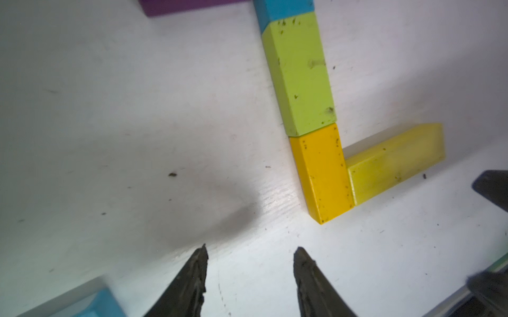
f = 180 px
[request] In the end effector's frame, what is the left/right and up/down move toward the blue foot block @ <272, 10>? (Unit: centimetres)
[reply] right by 1.1 cm, up by 11.0 cm
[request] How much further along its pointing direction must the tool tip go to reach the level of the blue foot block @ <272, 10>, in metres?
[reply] approximately 0.055 m
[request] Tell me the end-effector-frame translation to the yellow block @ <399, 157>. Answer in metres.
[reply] right by 0.107 m, up by 0.029 m, forward by 0.051 m
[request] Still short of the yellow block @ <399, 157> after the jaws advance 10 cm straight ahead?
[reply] no
